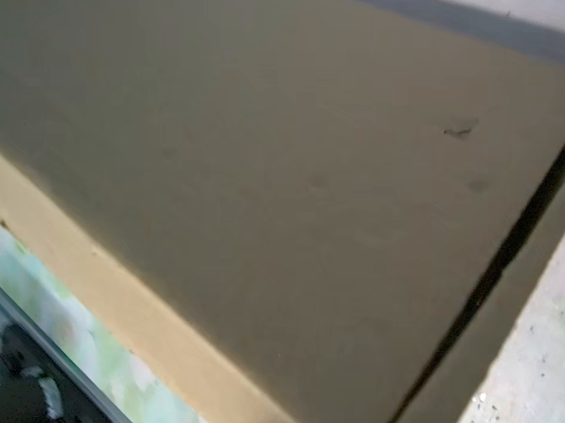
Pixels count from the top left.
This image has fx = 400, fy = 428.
- From the camera's point of view, is the box at pixel x=257, y=168 more than 2 in away? Write 1 for yes and 0 for no.
- 1
- Which of these two is further from the camera: the surface at x=399, y=182, the surface at x=38, y=48?
- the surface at x=38, y=48
- In this image, is the surface at x=238, y=154 over 2 in away from the camera? Write 1 for yes and 0 for no.
- 1
- checking depth order, the surface at x=29, y=318 or the surface at x=553, y=14 nearer the camera?
- the surface at x=553, y=14
- Of the surface at x=205, y=110 and the surface at x=513, y=31, which one is farther from the camera?
- the surface at x=513, y=31
- What's the length of the vector from the surface at x=399, y=182 to the box at pixel x=257, y=168 (inches)?
- roughly 1.6 in
